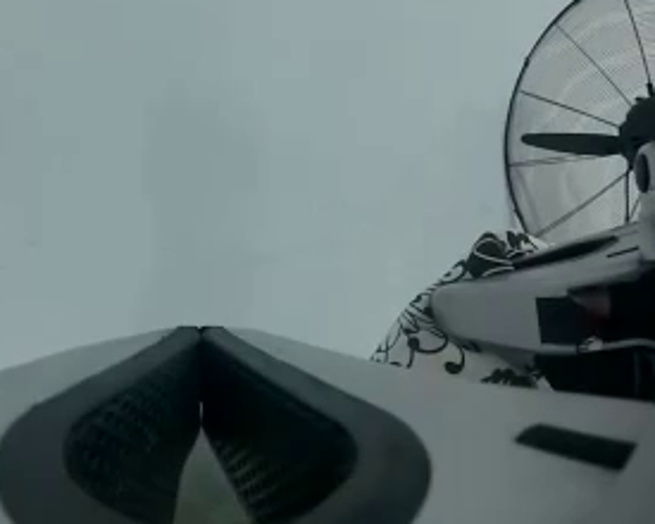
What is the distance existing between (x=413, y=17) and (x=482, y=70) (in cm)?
26.4

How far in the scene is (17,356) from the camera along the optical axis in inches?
19.26

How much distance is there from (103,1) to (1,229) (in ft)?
1.604

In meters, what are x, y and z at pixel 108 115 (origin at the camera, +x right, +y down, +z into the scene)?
(-0.376, -0.247, 0.510)

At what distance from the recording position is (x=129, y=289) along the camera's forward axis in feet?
1.880

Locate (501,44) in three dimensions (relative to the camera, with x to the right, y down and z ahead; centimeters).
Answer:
(58.5, -61.8, 100.7)

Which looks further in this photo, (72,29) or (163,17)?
(163,17)

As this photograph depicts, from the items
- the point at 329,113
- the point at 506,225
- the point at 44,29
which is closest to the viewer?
the point at 44,29

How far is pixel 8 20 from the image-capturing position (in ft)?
1.238

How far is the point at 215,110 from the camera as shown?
607 mm

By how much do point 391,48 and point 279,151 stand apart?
16.04 inches

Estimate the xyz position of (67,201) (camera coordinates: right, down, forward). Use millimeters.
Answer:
(-433, -83, 499)

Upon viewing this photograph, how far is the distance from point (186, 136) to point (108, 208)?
196 millimetres

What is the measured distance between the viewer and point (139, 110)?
537mm

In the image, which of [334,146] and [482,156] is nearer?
[334,146]

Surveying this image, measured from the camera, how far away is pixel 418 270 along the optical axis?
0.868 m

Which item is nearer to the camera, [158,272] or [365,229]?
[158,272]

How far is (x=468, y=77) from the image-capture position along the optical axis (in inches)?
36.51

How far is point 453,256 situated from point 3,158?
99.0cm

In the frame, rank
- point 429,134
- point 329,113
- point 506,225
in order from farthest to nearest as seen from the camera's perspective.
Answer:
1. point 506,225
2. point 429,134
3. point 329,113

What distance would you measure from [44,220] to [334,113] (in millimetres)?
614

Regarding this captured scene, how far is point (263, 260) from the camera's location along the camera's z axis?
0.687 meters

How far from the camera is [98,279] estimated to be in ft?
1.787
